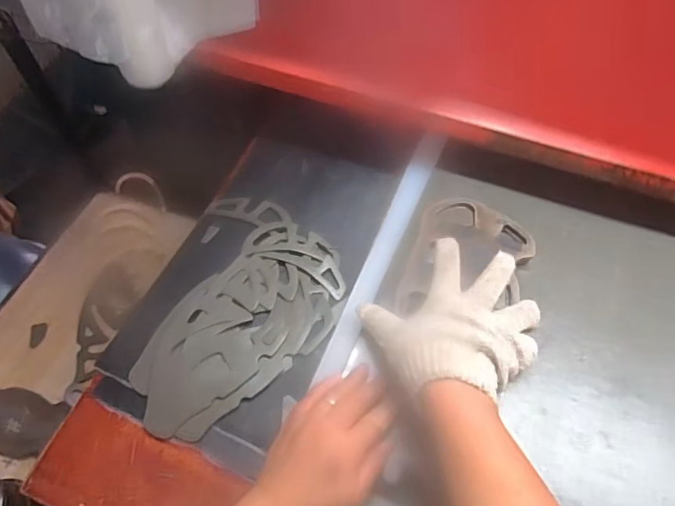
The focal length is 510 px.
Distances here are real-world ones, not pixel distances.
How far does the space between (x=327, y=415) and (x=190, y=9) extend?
0.364 m

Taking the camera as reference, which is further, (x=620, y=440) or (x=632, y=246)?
(x=632, y=246)

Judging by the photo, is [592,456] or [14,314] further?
[14,314]

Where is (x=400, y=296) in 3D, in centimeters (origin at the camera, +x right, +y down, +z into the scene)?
(6.1, 4.3, 50.2)

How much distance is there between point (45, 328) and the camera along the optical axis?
0.828 metres

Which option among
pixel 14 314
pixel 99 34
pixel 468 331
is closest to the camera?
pixel 99 34

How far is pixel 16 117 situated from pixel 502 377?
168.6cm

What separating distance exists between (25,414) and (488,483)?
0.693 metres

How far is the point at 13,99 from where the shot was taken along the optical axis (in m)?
1.532

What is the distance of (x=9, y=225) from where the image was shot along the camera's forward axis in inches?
66.68

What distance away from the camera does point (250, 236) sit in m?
0.586

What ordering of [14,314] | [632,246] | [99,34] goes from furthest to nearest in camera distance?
[14,314] → [632,246] → [99,34]

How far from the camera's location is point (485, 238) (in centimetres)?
52.5

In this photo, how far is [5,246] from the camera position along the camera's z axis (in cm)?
120.0

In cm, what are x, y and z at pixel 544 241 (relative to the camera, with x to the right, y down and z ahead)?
(22.1, -1.2, 54.6)

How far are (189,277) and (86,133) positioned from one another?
0.856 metres

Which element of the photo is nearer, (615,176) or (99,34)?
(99,34)

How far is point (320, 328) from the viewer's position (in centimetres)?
53.8

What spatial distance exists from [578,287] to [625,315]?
1.95 inches

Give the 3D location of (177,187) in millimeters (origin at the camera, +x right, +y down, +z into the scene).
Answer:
(-305, -125, 975)

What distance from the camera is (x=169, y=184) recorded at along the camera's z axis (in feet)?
3.182

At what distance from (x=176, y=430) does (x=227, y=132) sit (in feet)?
1.352

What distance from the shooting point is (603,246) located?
1.777 feet
